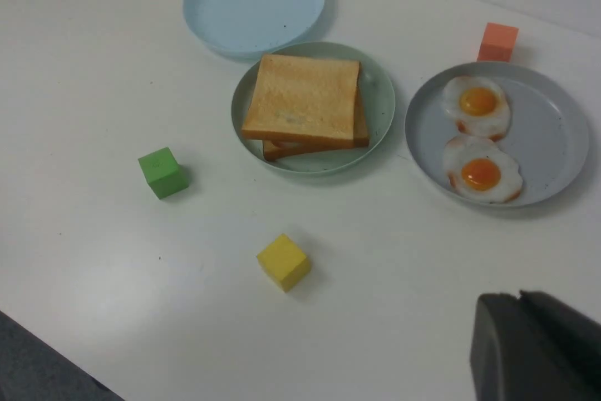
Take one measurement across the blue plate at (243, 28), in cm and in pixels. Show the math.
Actual size: about 15.4 cm
Opposite edges: (190, 29), (309, 29)
Apparent size = 309 - 190 = 119 px
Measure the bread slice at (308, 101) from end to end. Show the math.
Actual size: about 10.9 cm
Opposite edges: (252, 97), (354, 105)
Apparent size = sqrt((354 - 252)^2 + (105 - 97)^2) = 102 px
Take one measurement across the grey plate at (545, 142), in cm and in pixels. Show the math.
Actual size: about 18.4 cm
Opposite edges: (407, 112), (585, 156)
Apparent size = sqrt((585 - 407)^2 + (156 - 112)^2) = 183 px
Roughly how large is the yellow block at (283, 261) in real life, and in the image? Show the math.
Actual size: about 4.4 cm
Opposite edges: (268, 245), (300, 279)
Apparent size = sqrt((300 - 268)^2 + (279 - 245)^2) = 47 px
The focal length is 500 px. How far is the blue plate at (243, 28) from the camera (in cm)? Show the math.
Depth = focal length * actual size / apparent size = 500 * 15.4 / 119 = 64.7 cm
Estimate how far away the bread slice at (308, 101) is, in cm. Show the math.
Depth = focal length * actual size / apparent size = 500 * 10.9 / 102 = 53.4 cm
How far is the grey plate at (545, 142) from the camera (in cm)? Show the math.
Depth = focal length * actual size / apparent size = 500 * 18.4 / 183 = 50.3 cm
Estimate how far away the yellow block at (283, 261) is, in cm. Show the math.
Depth = focal length * actual size / apparent size = 500 * 4.4 / 47 = 46.8 cm
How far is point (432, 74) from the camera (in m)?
0.599
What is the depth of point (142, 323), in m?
0.486
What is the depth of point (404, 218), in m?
0.515
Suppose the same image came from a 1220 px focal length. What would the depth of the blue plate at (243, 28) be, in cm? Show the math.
Depth = focal length * actual size / apparent size = 1220 * 15.4 / 119 = 157.9 cm
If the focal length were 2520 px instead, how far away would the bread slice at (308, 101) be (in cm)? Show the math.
Depth = focal length * actual size / apparent size = 2520 * 10.9 / 102 = 269.3 cm
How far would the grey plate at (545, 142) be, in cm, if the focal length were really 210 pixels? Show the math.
Depth = focal length * actual size / apparent size = 210 * 18.4 / 183 = 21.1 cm
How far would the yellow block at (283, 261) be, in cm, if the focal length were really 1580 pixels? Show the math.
Depth = focal length * actual size / apparent size = 1580 * 4.4 / 47 = 147.9 cm
